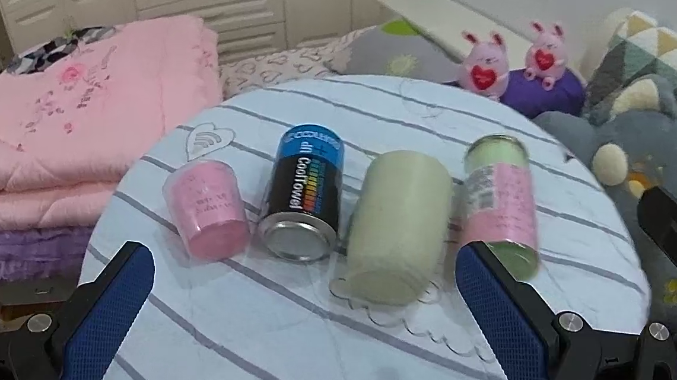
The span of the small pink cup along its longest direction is 8.5 centimeters.
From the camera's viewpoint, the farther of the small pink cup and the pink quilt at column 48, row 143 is the pink quilt.
